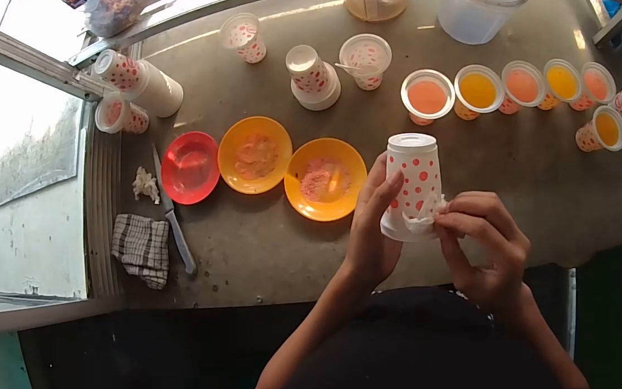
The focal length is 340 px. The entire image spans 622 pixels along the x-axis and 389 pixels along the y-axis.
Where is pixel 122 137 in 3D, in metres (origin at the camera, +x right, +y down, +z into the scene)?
(-0.397, -0.120, 0.634)

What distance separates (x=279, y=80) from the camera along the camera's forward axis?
0.563m

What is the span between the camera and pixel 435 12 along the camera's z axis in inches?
20.24

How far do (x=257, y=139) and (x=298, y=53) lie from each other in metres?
0.169

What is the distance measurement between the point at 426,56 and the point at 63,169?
2.262 ft

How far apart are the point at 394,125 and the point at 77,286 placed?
0.605 meters

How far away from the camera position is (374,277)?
13.05 inches

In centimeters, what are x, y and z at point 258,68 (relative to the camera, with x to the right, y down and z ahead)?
(-9.8, -22.3, 57.8)

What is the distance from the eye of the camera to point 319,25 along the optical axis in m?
0.552

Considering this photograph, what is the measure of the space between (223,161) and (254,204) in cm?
8.7

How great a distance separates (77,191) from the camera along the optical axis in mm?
511

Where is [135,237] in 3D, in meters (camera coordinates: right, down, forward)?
(-0.316, 0.072, 0.553)

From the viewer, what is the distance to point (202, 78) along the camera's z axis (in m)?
0.599

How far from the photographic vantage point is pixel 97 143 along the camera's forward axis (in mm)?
545

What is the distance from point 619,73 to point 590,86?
142 mm

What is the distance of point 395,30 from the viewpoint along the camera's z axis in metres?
0.531

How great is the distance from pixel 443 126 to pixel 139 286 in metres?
0.594

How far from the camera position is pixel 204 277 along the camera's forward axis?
55.4 centimetres
